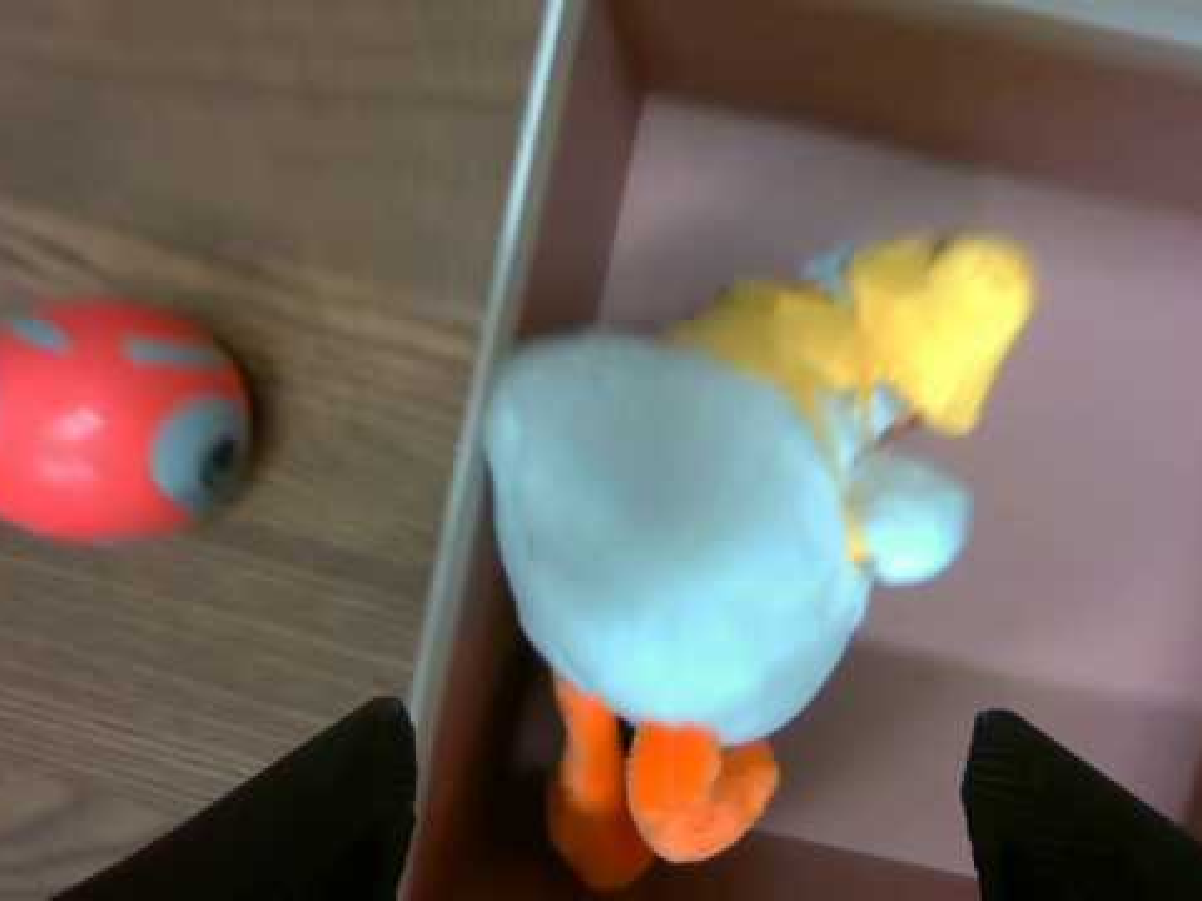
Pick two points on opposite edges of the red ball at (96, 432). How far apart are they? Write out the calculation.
True size ≈ 5.3 cm
Edges: (96, 301), (96, 539)
Size in the image = 539 - 301 = 238 px
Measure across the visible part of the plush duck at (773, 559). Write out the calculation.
True size ≈ 7.8 cm
Edges: (519, 604), (966, 526)
Size in the image = sqrt((966 - 519)^2 + (604 - 526)^2) = 454 px
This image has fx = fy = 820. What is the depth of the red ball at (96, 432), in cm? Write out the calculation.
Depth = focal length * true size / size in the image = 820 * 5.3 / 238 = 18.3 cm
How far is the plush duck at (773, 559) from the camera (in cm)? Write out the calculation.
Depth = focal length * true size / size in the image = 820 * 7.8 / 454 = 14.1 cm
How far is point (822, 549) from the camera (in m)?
0.14
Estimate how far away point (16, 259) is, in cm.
22.1
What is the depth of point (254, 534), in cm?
22.6
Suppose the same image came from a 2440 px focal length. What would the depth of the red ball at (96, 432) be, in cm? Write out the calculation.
Depth = focal length * true size / size in the image = 2440 * 5.3 / 238 = 54.3 cm
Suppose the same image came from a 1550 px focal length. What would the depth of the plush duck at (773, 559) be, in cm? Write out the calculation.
Depth = focal length * true size / size in the image = 1550 * 7.8 / 454 = 26.6 cm
